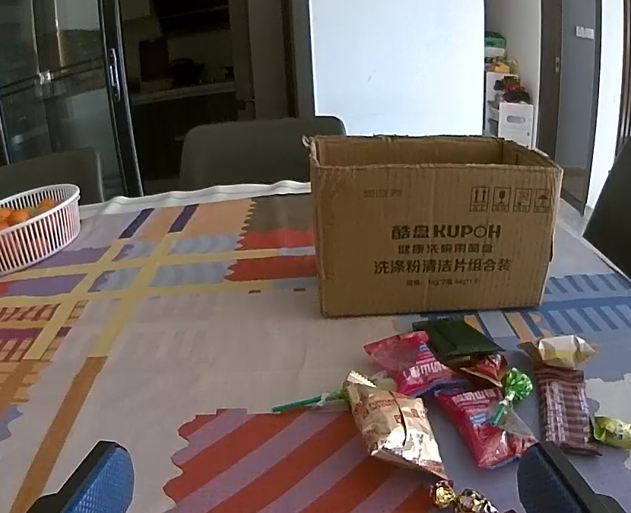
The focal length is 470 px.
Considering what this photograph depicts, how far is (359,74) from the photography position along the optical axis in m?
1.51

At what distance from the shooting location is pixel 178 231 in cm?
70.7

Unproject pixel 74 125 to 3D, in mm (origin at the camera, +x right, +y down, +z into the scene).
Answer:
(-996, -568, 1719)

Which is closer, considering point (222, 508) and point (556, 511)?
point (556, 511)

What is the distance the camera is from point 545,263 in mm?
421

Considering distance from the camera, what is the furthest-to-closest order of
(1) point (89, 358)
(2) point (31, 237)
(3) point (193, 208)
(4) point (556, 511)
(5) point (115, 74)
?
(5) point (115, 74) → (3) point (193, 208) → (2) point (31, 237) → (1) point (89, 358) → (4) point (556, 511)

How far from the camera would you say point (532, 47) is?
3261 millimetres

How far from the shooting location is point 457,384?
329 mm

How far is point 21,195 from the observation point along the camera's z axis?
2.614 ft

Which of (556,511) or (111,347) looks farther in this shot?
(111,347)

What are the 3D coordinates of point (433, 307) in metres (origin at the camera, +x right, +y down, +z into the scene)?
(0.115, 0.049, 0.444)

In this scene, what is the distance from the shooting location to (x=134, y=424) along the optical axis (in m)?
0.33

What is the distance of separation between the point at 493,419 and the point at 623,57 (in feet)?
8.82

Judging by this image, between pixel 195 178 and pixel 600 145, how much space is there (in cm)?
252.6

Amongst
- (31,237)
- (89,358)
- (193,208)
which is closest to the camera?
(89,358)

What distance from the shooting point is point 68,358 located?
41.3 cm

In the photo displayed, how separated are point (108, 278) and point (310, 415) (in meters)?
0.37

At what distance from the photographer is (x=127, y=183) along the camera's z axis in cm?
178.2

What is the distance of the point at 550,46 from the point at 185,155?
332.9cm

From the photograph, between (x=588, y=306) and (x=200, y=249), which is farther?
(x=200, y=249)

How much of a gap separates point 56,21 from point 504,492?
2064 mm

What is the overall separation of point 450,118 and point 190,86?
98.96 inches

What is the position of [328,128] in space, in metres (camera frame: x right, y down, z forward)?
(0.026, -0.282, 1.001)
